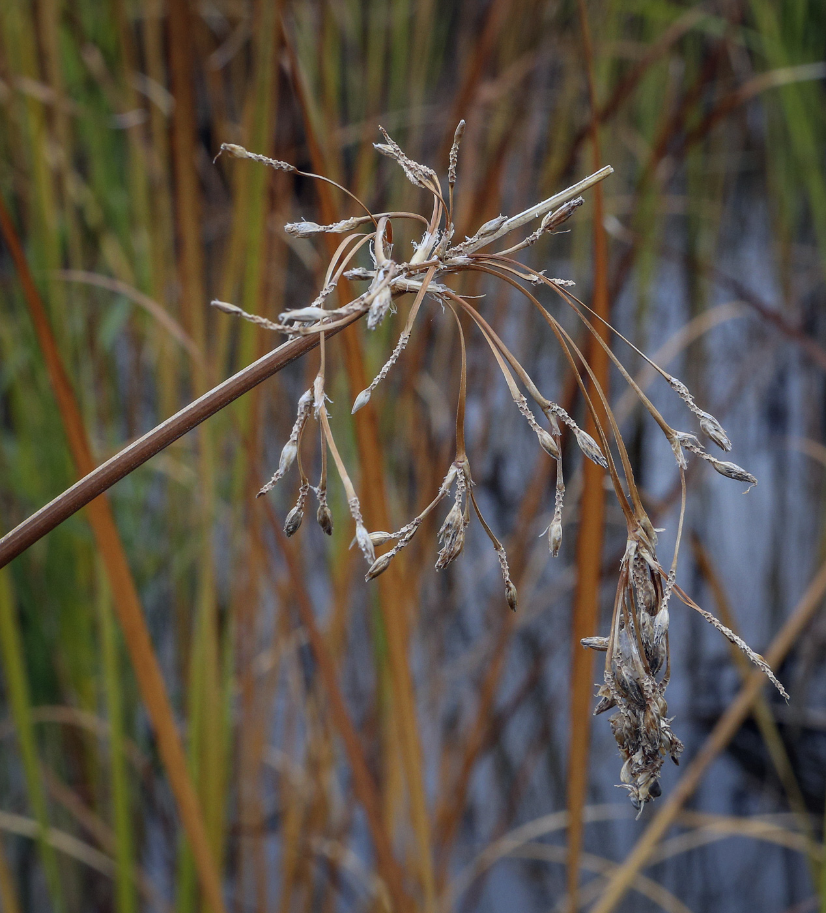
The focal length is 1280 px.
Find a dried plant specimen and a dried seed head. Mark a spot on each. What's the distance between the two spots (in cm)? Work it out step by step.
Dried plant specimen: pixel (606, 450), depth ≈ 18.3 cm
Dried seed head: pixel (255, 156), depth ≈ 17.5 cm
Gap in the image plane ≈ 6.4 cm
Depth gap = 18.3 - 17.5 = 0.8 cm
Total distance = sqrt(gap in the image plane^2 + depth gap^2) = sqrt(6.4^2 + 0.8^2) = 6.4 cm
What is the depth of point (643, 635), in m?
0.19
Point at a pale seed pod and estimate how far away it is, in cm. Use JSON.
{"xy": [455, 152], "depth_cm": 18.0}
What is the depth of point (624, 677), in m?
0.19
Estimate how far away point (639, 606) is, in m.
0.19
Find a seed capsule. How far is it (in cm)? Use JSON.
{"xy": [451, 537], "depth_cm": 18.6}
